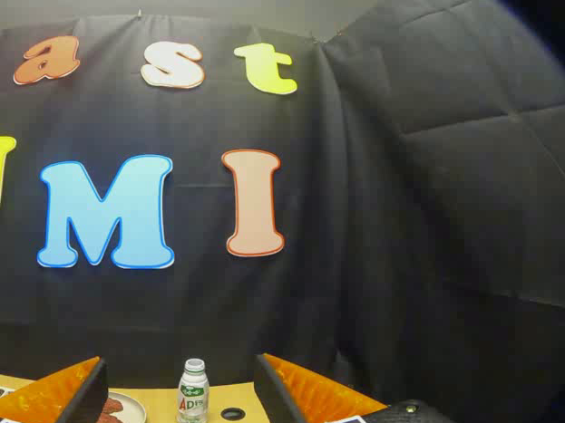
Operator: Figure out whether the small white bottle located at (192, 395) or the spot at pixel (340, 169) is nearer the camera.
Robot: The small white bottle located at (192, 395), it seems.
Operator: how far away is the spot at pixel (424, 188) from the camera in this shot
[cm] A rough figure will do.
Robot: Approximately 70 cm.
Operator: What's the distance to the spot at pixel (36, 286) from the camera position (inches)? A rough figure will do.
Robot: Close to 19 in.
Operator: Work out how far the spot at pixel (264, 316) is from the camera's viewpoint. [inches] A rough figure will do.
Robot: Close to 28 in.
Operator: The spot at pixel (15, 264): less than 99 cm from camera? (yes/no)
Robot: yes
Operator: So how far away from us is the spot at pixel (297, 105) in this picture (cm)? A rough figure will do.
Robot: The depth is 84 cm.
